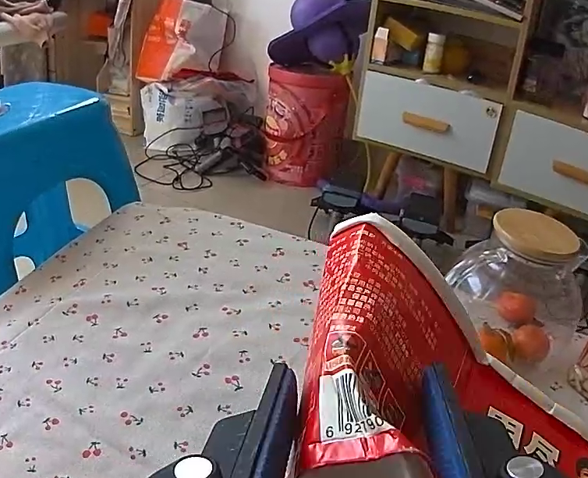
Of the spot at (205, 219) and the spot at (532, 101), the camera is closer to the spot at (205, 219).
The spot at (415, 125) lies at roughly 117 cm from the camera.
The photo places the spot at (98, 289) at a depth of 47 cm.
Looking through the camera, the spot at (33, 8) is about 144 cm away.
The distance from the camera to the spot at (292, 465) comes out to 9 cm.
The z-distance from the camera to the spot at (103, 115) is 62 cm.
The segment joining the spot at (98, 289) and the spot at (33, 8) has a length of 154 cm.
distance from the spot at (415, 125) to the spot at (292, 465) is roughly 117 cm
